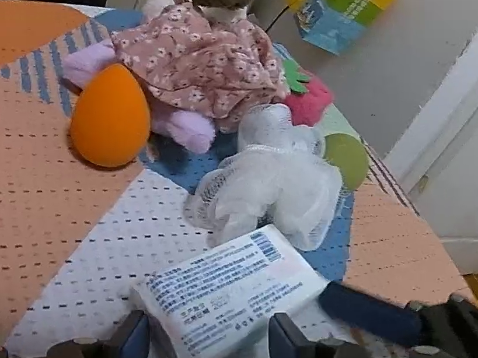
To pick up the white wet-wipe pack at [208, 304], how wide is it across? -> 38 mm
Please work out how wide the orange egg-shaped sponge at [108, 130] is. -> 40 mm
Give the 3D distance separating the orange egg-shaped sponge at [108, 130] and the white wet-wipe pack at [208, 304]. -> 98 mm
